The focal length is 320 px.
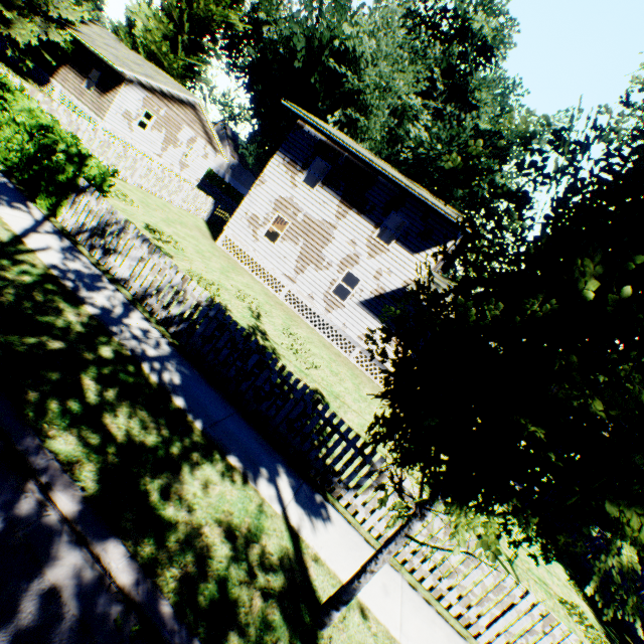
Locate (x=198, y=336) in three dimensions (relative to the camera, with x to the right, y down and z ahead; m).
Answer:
(-2.63, 0.31, 6.88)

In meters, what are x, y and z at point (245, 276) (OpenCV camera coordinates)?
(-3.99, -2.37, 16.69)

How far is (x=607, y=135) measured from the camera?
3.46 meters

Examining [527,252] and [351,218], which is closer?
[527,252]

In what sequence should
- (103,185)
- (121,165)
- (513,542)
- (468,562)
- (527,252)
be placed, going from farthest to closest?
(121,165), (103,185), (468,562), (513,542), (527,252)

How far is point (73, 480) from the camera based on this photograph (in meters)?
3.33

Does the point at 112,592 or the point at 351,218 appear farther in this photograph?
the point at 351,218

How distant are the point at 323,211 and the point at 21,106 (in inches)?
453

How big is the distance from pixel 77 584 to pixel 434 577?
5.40m

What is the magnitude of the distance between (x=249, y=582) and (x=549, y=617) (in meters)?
5.01

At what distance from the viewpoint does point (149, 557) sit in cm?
320

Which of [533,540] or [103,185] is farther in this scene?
[533,540]

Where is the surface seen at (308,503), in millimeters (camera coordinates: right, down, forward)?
(-228, 3047, 5402)

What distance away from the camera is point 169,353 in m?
6.34

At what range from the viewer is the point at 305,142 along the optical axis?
667 inches

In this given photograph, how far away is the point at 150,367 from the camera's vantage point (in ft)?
18.4

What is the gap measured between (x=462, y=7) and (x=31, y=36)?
1348 inches

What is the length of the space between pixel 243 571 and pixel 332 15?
34.3m

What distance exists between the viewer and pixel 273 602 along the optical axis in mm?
3646

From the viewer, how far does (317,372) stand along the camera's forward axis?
456 inches

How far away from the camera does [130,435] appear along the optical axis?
4219mm

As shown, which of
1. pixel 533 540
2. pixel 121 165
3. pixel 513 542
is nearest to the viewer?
pixel 513 542

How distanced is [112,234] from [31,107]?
13.3ft
